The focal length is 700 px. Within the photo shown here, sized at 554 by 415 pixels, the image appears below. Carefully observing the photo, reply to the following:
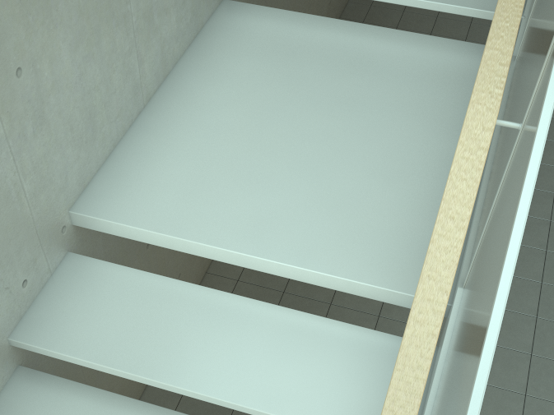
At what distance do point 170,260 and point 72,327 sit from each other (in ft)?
4.99

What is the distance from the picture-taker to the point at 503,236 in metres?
1.68

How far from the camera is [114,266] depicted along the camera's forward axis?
281cm

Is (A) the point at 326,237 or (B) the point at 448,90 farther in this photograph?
(B) the point at 448,90

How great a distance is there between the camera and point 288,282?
4.74 metres

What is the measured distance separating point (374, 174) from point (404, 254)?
0.47 m

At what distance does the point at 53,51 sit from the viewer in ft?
8.42

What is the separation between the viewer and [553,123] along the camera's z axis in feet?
20.3

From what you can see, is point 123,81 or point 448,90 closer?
point 123,81

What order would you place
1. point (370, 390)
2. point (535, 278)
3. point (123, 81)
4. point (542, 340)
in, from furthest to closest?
point (535, 278) > point (542, 340) > point (123, 81) > point (370, 390)

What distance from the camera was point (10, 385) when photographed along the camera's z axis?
2537 mm

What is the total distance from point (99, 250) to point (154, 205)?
0.45 m

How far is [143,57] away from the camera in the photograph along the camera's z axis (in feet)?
10.7

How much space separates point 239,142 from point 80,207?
0.76 metres

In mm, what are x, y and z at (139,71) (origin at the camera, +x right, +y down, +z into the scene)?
(-594, -565, 3250)

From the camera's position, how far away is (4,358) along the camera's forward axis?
2509 millimetres

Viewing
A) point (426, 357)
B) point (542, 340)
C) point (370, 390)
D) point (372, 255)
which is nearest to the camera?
point (426, 357)

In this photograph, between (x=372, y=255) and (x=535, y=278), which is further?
(x=535, y=278)

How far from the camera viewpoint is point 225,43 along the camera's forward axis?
3781 millimetres

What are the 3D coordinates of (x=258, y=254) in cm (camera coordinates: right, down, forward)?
(-7, 17, 267)

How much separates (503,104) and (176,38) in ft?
5.00

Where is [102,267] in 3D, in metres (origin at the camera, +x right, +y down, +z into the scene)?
(-0.69, 0.23, 2.80)

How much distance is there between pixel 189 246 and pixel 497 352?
2.46 meters
